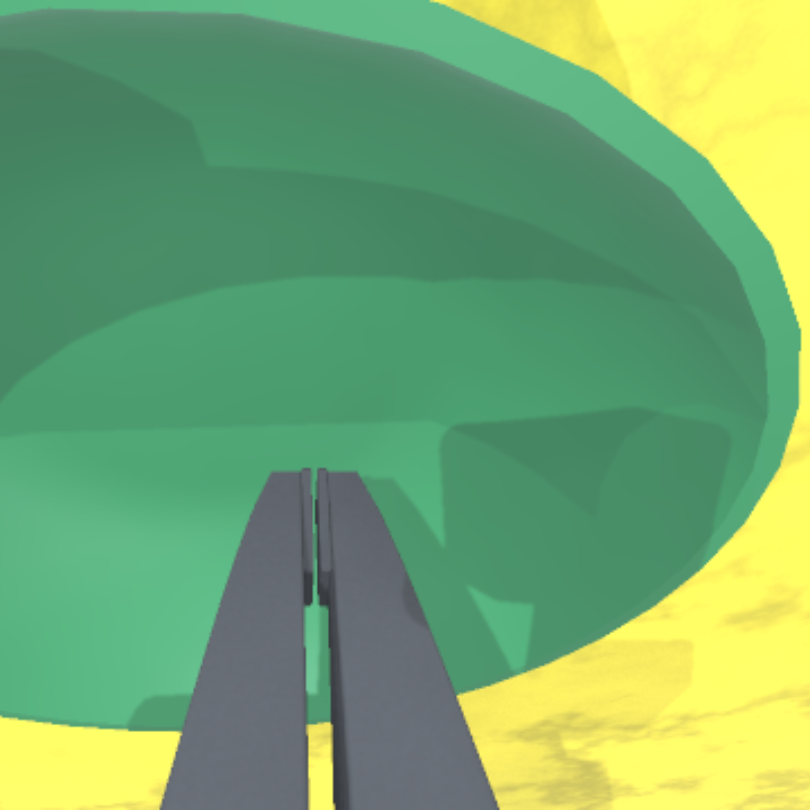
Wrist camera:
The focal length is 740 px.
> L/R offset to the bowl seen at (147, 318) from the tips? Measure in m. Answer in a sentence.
For the fingers to line up with the bowl seen at (147, 318), the hand should shift 0.023 metres left.
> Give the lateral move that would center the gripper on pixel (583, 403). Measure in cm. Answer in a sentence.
Laterally, pixel (583, 403) lies away from the gripper tips by 3.8 centimetres right.
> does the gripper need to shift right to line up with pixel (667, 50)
Yes.
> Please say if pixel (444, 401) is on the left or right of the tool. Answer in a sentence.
To grasp pixel (444, 401), the jaws have to slide right.
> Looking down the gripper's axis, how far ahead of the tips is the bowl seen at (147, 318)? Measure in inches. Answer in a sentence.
The forward offset of the bowl seen at (147, 318) from the gripper's fingertips along the tool axis is 0.6 inches.
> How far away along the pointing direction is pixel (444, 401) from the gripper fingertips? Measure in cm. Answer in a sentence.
Along where the gripper points, the separation between its tips and pixel (444, 401) is 1.7 centimetres.
